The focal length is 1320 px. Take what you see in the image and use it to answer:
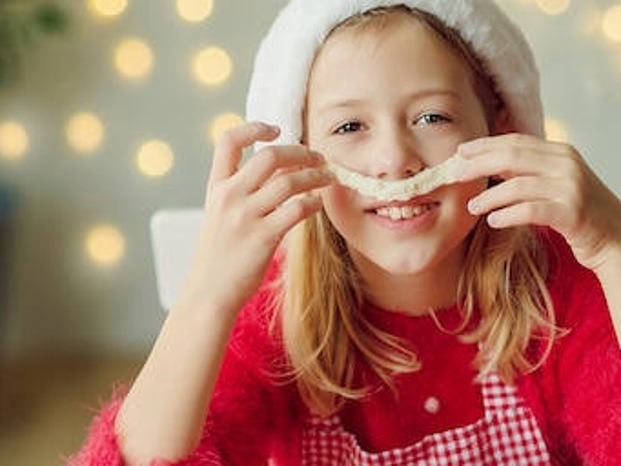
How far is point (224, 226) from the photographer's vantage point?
3.76 ft

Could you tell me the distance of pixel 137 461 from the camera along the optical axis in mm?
1144

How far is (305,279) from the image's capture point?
4.44 ft

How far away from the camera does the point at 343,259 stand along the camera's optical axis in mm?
1394

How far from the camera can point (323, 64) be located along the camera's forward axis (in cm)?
129

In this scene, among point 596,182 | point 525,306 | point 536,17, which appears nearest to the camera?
point 596,182

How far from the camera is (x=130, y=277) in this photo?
3268 mm

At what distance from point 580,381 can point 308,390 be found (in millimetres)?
267

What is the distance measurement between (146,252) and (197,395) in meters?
2.13

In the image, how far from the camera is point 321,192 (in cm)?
126

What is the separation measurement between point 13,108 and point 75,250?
374 millimetres

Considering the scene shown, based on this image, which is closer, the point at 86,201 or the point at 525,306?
the point at 525,306

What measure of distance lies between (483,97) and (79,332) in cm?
215

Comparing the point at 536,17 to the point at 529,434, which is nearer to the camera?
the point at 529,434

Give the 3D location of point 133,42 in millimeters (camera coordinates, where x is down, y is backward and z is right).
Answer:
(-444, -3104, -411)

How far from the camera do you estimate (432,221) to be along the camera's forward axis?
4.06ft

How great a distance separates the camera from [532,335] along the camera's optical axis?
4.38ft

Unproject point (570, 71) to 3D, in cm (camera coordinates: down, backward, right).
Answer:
(-38, -304, 61)

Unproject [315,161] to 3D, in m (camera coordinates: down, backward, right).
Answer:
(-0.07, -1.21, 0.01)

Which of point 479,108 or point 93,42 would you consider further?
point 93,42

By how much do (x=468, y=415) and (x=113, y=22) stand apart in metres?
1.96

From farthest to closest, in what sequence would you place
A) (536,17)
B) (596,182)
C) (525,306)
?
(536,17) > (525,306) > (596,182)

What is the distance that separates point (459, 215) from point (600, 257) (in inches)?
6.3
